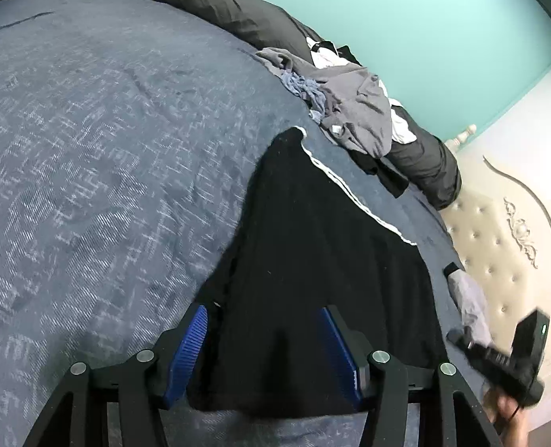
As seen in the photo, which lies farther from the camera: pixel (x=300, y=188) or pixel (x=316, y=124)? Pixel (x=316, y=124) lies farther out.
Can you see whether pixel (x=231, y=157) or pixel (x=341, y=160) is farther from the camera? Pixel (x=341, y=160) is the farther one.
Depth to pixel (x=71, y=292), please. Roughly 3.7 in from the viewpoint.
what is distance of pixel (x=305, y=414) to the camera Around 5.3 in.
does pixel (x=455, y=244) sit further than 20 in away from the lens
(Y/N) Y
